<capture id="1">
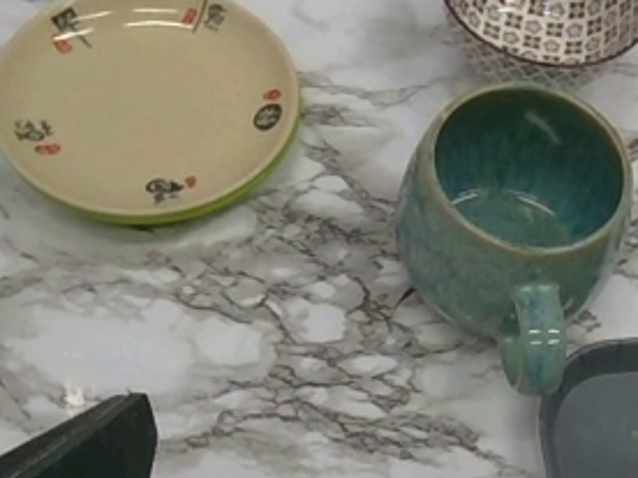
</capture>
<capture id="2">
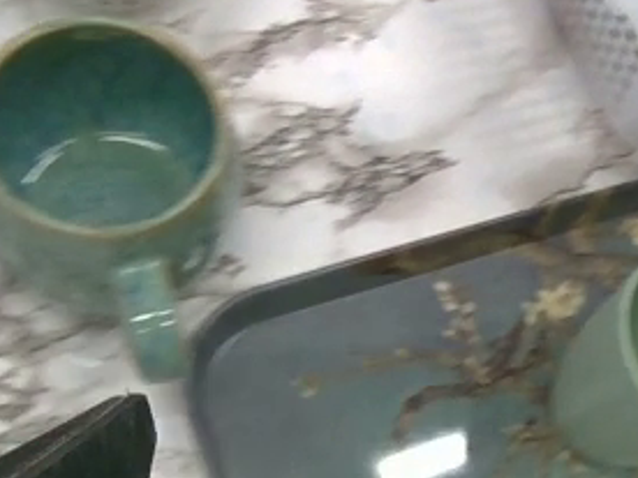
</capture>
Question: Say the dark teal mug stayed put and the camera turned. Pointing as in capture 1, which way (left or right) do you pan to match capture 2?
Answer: right

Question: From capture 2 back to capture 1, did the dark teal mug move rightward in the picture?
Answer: yes

